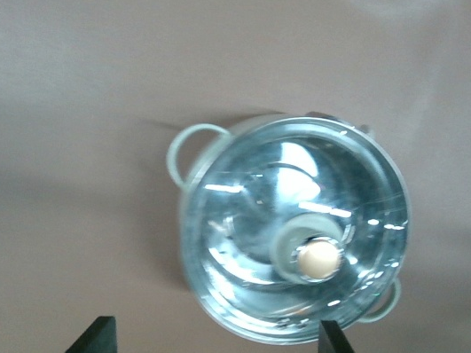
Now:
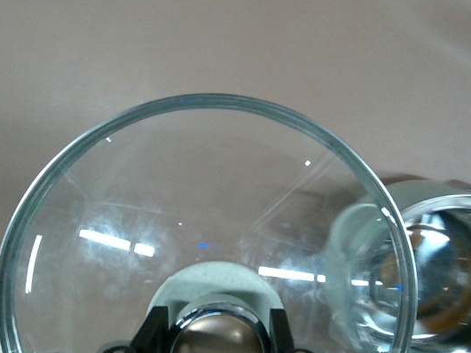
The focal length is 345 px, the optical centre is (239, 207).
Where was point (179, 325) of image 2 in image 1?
moved
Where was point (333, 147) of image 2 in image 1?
moved
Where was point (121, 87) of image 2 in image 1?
out of view
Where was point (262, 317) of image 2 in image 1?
moved
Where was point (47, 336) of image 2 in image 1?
out of view
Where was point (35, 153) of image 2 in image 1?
out of view
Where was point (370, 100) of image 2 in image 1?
[236, 25]
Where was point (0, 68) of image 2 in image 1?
out of view
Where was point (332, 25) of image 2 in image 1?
out of view
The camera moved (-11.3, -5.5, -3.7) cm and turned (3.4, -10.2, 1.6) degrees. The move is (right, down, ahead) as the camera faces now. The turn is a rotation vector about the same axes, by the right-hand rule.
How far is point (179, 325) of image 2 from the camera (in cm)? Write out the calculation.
In image 1: it moved, so can't triangulate
Depth by eye ≈ 13.6 cm
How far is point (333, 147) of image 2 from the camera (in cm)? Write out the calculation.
In image 1: it moved, so can't triangulate
Depth by eye ≈ 20.0 cm
